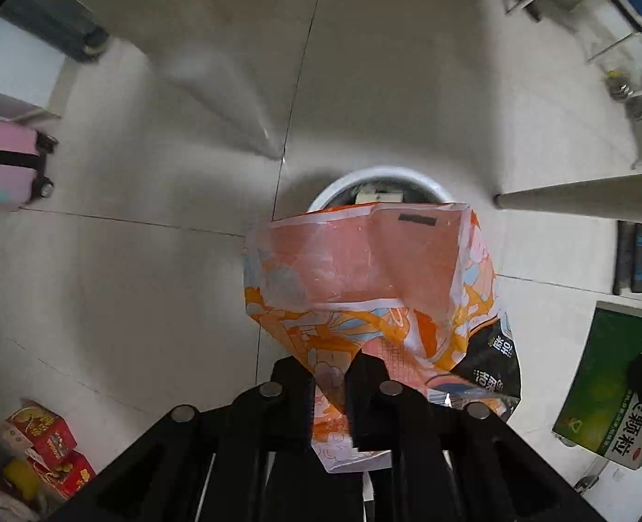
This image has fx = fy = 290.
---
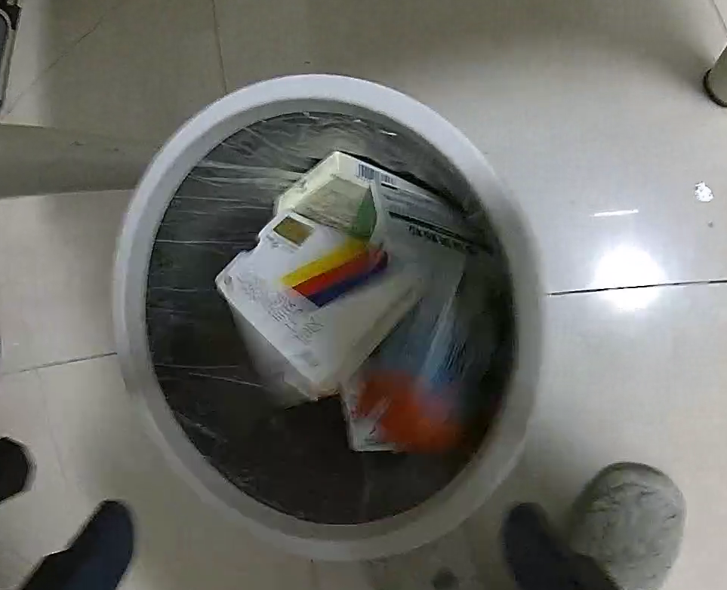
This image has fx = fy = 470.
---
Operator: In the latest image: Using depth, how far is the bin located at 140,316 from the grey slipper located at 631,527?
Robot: 0.462 m
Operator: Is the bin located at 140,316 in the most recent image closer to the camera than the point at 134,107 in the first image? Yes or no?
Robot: yes
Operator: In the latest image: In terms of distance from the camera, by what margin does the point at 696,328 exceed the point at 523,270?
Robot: 0.187 m
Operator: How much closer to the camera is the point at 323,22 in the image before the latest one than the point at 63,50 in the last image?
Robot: 0.125 m
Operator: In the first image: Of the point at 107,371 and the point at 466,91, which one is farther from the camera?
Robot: the point at 107,371
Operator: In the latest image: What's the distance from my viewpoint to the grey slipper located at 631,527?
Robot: 0.354 m
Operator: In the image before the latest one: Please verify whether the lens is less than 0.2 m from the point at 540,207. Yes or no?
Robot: no
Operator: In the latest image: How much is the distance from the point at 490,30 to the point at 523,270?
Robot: 0.367 m
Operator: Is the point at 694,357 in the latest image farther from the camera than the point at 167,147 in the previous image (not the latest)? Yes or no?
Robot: no
